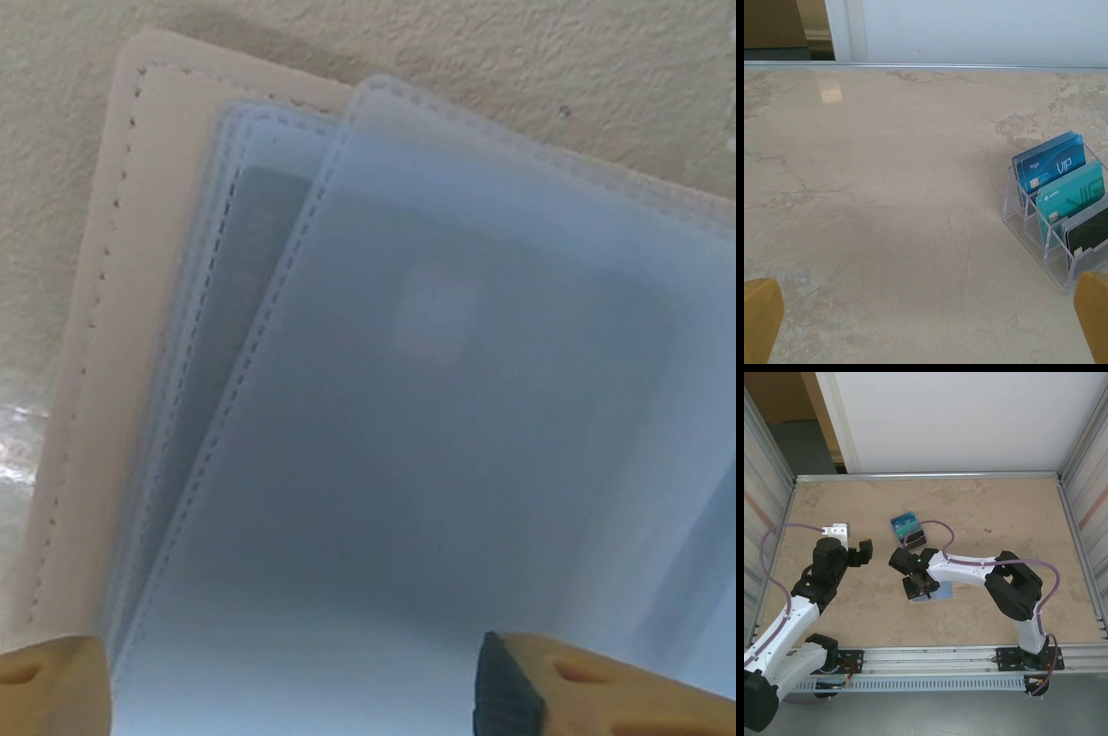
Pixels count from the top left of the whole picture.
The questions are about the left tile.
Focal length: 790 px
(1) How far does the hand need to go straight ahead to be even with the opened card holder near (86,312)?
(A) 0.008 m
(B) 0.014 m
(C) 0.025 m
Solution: (C)
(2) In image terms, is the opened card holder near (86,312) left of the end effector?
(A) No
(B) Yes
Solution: (B)
